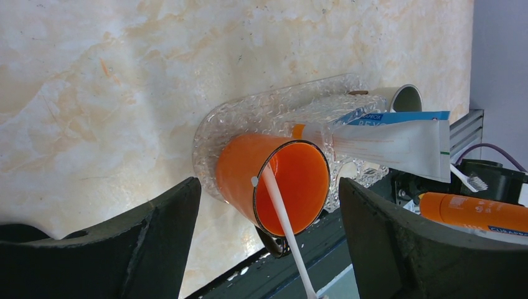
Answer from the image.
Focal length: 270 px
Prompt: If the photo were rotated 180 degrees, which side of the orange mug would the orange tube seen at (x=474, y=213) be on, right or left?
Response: Left.

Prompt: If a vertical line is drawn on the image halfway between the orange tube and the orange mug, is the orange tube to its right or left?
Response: Right.

